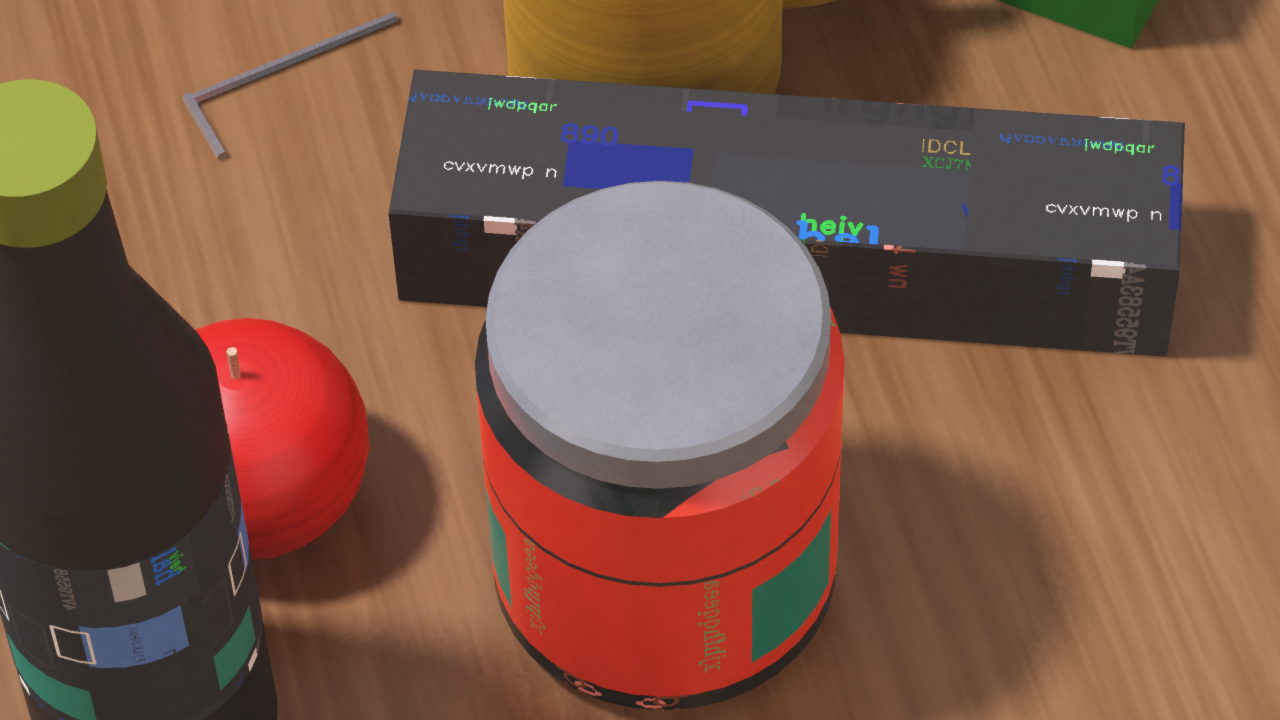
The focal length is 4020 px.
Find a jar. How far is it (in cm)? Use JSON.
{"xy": [661, 444], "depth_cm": 90.4}
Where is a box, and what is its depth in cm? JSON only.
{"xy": [841, 180], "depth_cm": 103.9}
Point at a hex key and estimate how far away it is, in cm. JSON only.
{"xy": [270, 69], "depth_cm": 111.2}
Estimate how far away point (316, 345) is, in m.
1.004
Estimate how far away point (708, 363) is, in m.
0.917
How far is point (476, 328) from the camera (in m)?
1.063
